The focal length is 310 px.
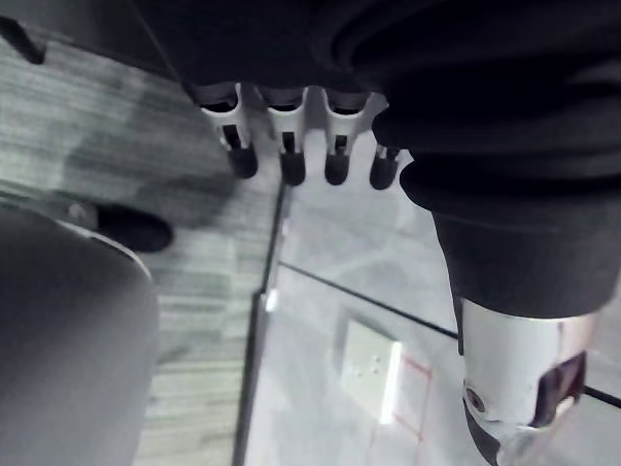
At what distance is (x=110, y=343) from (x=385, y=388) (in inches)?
10.52

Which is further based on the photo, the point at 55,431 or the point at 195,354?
the point at 195,354

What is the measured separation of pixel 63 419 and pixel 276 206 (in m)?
0.58

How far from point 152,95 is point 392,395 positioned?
0.61 m

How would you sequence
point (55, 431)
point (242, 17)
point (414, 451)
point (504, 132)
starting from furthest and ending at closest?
point (414, 451) > point (55, 431) > point (242, 17) > point (504, 132)

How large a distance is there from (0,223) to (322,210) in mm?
400

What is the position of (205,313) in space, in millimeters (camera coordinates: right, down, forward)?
(-216, 166, 634)

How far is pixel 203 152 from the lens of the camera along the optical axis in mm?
613

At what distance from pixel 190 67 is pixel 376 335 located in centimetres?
31.6

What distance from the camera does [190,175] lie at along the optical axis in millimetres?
604

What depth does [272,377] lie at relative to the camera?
0.58m

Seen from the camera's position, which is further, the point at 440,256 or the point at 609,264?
the point at 440,256

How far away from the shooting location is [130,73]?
0.55 metres

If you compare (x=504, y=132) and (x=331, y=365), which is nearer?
(x=504, y=132)

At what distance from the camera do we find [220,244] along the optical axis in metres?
0.64

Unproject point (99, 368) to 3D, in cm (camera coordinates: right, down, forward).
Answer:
(-9.1, 5.8, 13.3)

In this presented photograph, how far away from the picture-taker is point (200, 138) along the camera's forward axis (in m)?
0.61

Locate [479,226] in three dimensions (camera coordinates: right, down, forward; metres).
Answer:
(0.033, -0.001, 0.060)

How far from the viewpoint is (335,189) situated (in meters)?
0.47

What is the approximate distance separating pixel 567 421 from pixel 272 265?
531mm

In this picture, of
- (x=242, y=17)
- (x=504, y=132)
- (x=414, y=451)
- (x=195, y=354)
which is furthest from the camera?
(x=195, y=354)

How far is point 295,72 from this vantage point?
0.289 ft

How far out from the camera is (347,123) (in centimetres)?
13.5
